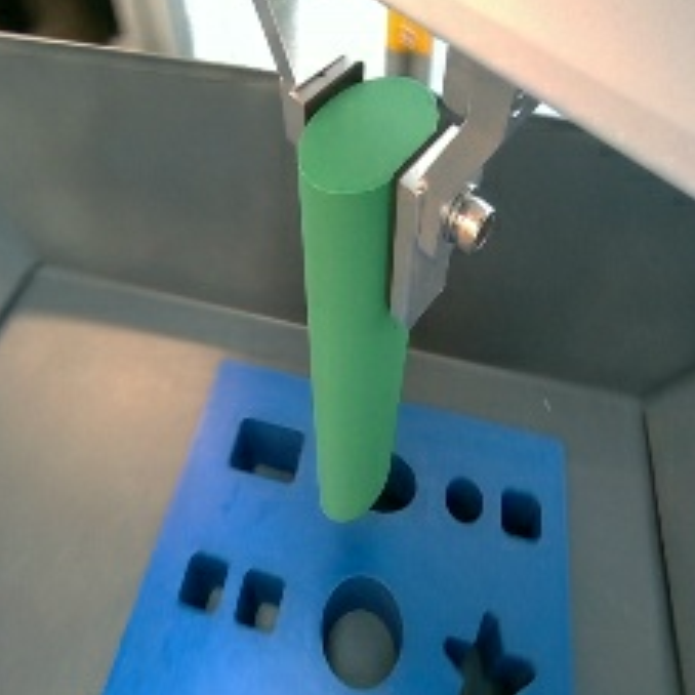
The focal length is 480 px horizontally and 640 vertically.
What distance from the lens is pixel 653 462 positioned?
34.3 cm

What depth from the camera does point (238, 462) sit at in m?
0.313

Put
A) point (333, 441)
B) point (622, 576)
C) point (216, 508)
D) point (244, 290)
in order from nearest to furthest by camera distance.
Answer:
point (333, 441) → point (216, 508) → point (622, 576) → point (244, 290)

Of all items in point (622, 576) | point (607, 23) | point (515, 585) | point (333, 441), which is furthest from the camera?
point (622, 576)

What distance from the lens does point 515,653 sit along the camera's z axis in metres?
0.244

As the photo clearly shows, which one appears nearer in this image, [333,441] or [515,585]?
[333,441]

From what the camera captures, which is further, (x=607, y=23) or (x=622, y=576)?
(x=622, y=576)

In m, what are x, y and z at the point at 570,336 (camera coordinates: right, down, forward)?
(0.169, -0.006, 0.362)

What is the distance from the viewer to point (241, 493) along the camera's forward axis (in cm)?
28.6

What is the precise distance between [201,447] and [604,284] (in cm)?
28.7

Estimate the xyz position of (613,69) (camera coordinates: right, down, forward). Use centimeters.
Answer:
(3.7, -2.9, 6.7)

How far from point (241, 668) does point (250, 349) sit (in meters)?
0.201

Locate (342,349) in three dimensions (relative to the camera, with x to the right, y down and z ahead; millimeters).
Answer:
(-1, 0, 145)

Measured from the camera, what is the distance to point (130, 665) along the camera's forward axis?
24.1 centimetres

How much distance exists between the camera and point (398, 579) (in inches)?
10.31

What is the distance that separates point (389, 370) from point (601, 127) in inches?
3.72

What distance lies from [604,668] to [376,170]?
28.8 centimetres

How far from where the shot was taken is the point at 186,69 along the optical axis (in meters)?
0.327

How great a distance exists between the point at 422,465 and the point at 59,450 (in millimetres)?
268

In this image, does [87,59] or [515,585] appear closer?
[515,585]

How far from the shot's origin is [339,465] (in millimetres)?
192

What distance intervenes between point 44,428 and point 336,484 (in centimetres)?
27.9

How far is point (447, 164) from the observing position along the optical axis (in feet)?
0.350
